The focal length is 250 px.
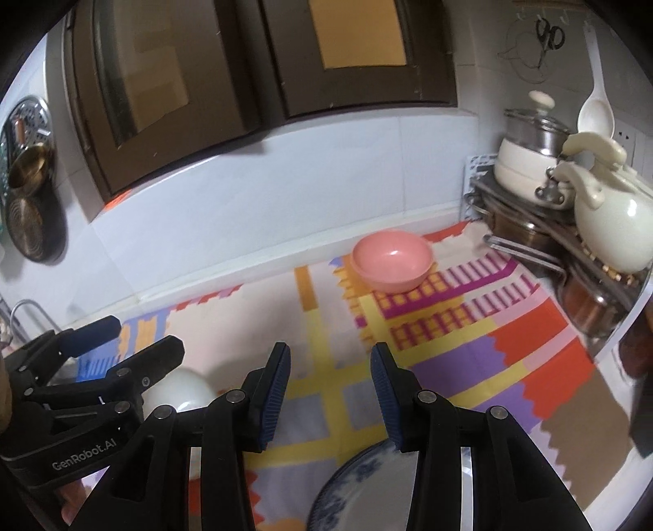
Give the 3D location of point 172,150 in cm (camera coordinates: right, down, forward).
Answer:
(-23.6, -19.5, 28.5)

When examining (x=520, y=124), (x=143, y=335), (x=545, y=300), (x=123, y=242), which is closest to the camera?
(x=520, y=124)

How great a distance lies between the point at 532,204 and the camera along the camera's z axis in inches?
11.28

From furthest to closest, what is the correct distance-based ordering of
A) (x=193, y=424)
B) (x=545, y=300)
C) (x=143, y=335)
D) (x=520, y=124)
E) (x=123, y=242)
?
(x=143, y=335) > (x=123, y=242) > (x=545, y=300) > (x=520, y=124) > (x=193, y=424)

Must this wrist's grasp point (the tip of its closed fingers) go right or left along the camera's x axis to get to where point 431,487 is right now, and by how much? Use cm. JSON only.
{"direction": "right", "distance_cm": 2.2}

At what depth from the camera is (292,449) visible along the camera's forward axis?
0.239 m

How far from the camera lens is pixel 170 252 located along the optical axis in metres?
0.391

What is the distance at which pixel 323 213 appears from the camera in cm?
42.2

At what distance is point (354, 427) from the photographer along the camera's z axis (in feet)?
0.818

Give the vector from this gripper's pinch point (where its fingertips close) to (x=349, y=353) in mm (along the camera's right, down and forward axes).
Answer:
(24, 59, 196)

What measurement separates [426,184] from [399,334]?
0.287 metres

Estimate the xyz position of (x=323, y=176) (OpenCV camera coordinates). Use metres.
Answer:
(-0.011, -0.168, 0.380)

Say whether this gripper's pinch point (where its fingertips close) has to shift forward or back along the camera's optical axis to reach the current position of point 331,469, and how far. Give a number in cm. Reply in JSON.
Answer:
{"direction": "forward", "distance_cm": 8.6}

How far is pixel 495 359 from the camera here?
26.8cm

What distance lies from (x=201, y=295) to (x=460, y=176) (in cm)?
56.4

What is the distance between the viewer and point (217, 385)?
1.027ft

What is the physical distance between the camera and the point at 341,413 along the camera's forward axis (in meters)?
0.265

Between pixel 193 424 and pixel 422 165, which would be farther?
pixel 422 165

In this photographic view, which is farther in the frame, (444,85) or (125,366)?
(444,85)

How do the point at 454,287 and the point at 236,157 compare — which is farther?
the point at 454,287

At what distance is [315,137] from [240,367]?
35.5cm

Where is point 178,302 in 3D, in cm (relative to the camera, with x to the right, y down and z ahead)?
(-30.5, 4.3, 44.0)

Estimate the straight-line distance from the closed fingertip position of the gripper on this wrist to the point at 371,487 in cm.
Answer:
17.1

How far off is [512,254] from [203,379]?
1.452 ft

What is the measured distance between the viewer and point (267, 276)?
0.450m

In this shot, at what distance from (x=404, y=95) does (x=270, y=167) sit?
289 millimetres

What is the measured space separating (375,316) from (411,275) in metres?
0.092
